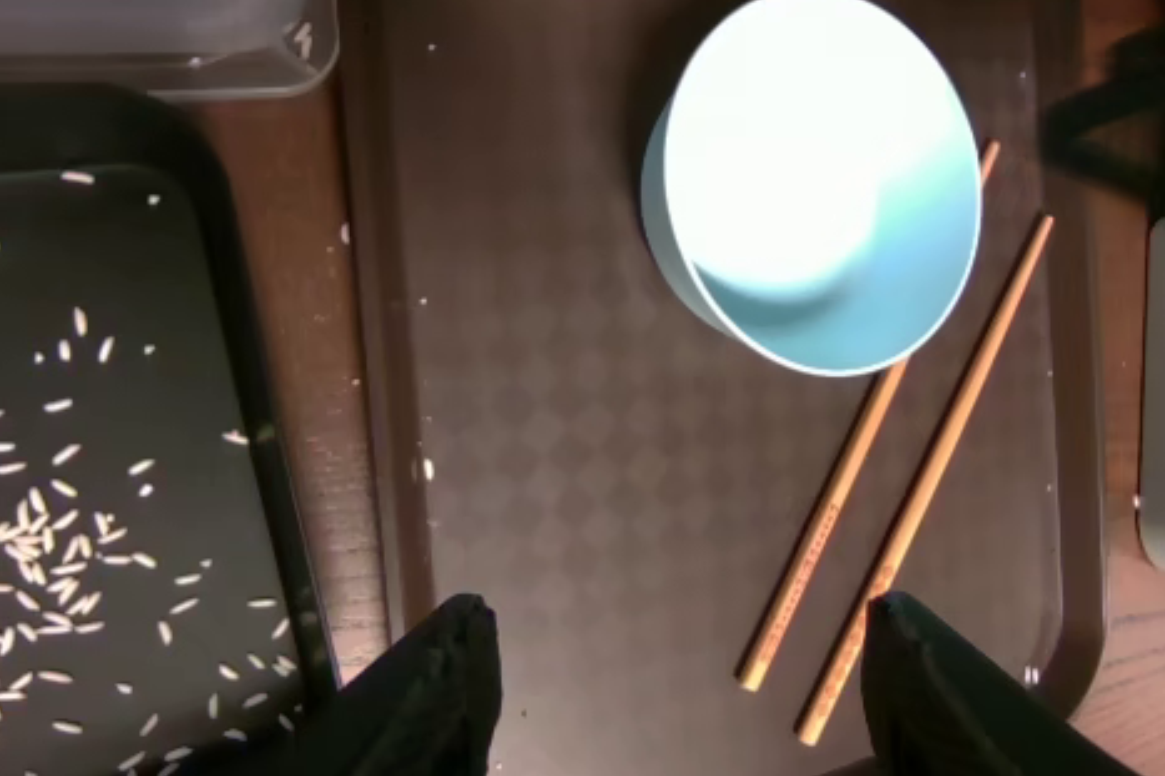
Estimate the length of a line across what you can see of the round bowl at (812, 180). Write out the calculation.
Physical size ~ 11.8 cm
Edge pixels: (737, 338), (907, 27)
Apparent size = sqrt((907 - 737)**2 + (338 - 27)**2) = 354 px
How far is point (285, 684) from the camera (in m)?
0.227
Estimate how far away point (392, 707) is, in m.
0.066
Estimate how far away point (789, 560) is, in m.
0.301
